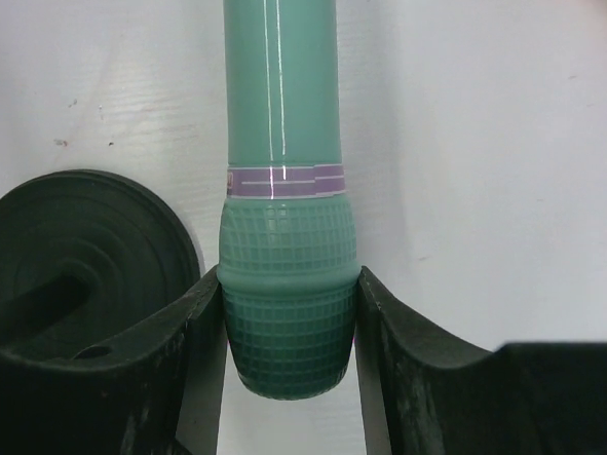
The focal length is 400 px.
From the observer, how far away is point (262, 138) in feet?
0.361

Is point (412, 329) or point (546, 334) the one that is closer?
point (412, 329)

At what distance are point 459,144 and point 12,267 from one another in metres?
0.221

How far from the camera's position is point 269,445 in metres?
0.219

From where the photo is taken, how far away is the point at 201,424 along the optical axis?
100 millimetres

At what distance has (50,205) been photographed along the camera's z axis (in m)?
0.187

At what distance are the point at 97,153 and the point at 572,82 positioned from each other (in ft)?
0.762

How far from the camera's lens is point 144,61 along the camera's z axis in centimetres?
18.9

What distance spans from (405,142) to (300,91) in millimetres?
97

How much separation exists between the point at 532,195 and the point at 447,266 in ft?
0.179

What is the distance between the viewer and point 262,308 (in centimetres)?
11.2

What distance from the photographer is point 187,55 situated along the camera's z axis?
7.42 inches

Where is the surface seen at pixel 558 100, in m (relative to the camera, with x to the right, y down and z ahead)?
(0.123, -0.061, 0.190)

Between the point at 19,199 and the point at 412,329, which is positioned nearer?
the point at 412,329

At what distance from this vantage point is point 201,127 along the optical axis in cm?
19.4

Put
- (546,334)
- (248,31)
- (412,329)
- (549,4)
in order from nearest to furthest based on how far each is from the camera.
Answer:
(412,329), (248,31), (549,4), (546,334)

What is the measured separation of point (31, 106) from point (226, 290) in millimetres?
152

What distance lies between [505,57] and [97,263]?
8.48 inches

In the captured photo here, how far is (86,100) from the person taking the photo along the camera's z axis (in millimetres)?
192

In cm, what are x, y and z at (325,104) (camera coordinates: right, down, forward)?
(0.6, -3.5, 11.5)

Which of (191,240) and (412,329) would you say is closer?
(412,329)

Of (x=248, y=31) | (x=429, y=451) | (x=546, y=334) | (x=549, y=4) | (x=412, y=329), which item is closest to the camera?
(x=429, y=451)

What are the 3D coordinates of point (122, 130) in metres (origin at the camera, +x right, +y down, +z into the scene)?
(-0.087, -0.047, 0.194)
